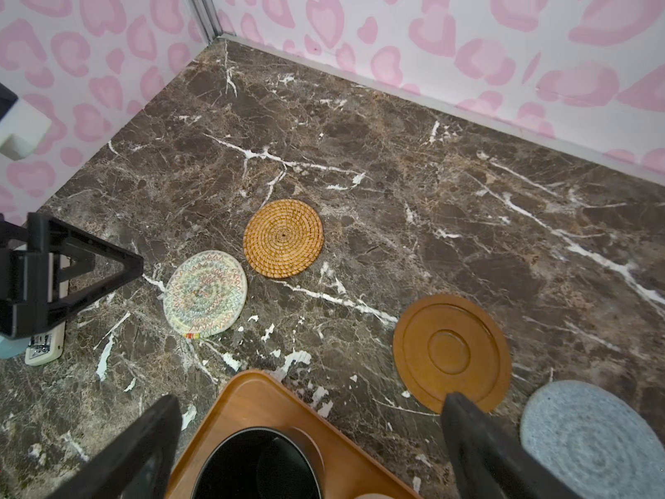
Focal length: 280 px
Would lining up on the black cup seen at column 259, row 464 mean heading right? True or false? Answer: false
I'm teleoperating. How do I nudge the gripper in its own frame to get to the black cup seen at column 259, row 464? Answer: 4.8 centimeters to the left, 19.9 centimeters down, 9.0 centimeters forward
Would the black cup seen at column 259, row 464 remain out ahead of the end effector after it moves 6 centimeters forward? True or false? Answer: true
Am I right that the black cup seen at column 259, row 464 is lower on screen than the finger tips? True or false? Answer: true
